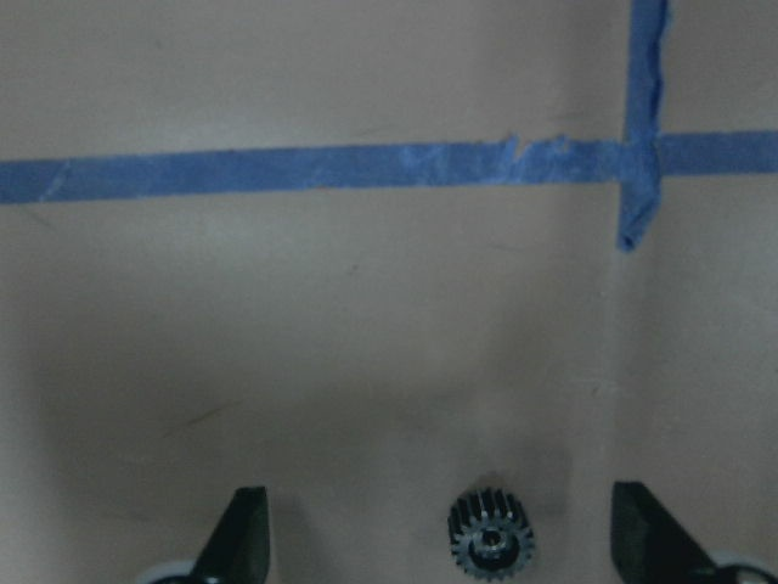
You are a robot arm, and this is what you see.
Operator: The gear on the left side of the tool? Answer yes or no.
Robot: no
